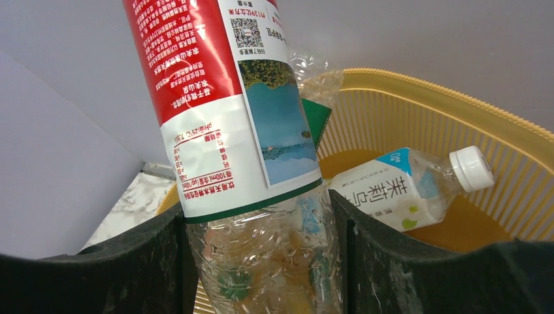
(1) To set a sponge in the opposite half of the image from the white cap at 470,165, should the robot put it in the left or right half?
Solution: left
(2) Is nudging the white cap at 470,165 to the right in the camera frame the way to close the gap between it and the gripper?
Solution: no
